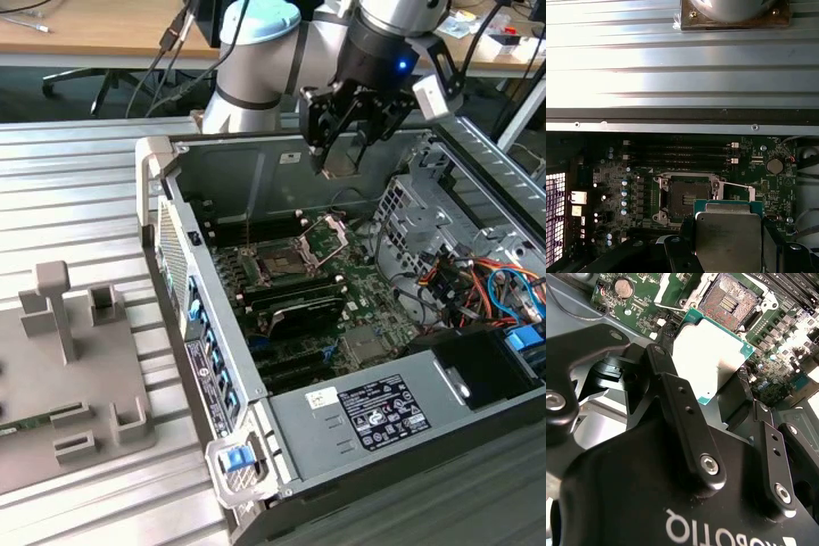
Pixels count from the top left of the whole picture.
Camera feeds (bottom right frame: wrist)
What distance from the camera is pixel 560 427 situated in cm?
6.4

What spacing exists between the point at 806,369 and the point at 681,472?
0.30 m

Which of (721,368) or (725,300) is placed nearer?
(721,368)

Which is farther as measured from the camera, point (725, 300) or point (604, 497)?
point (725, 300)

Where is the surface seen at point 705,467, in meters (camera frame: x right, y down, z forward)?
(0.007, 0.017, 0.068)

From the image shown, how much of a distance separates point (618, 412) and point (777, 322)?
22.0 cm

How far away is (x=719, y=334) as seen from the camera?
5.79 inches

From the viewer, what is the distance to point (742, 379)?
154mm

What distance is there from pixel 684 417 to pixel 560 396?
0.132 ft

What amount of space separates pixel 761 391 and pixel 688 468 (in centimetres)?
30.9

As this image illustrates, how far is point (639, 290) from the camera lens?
0.858 ft

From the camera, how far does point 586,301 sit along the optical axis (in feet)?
0.90

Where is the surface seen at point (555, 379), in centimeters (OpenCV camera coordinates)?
(-4.0, -1.0, 7.2)

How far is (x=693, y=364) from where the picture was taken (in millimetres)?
148

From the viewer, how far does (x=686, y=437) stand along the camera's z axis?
7.4 centimetres

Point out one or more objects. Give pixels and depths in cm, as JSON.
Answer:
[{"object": "cpu", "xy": [711, 358], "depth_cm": 14.9}]

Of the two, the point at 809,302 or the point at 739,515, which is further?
the point at 809,302

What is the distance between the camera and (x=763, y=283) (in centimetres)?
24.9
